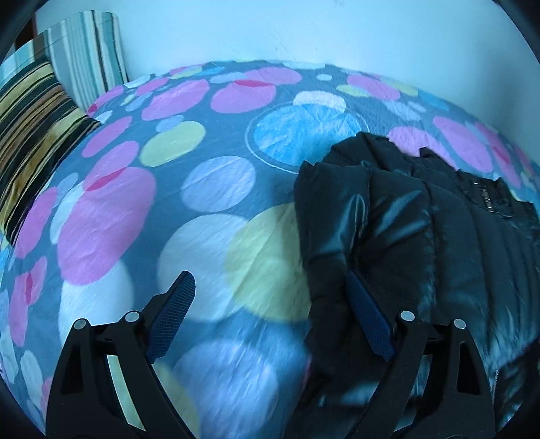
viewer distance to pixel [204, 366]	0.110 metres
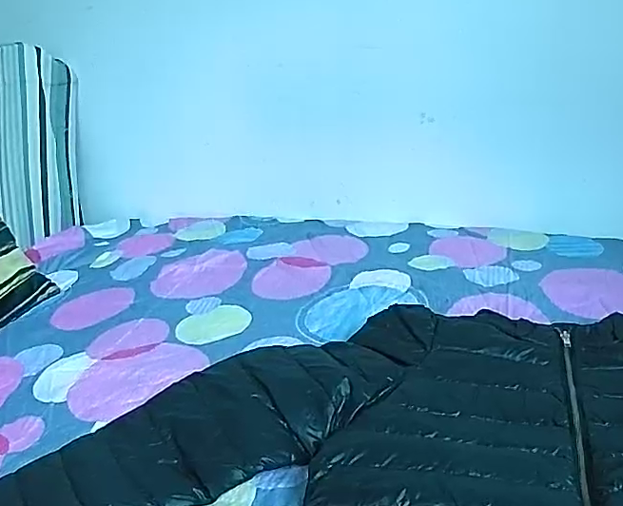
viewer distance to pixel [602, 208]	0.921 metres
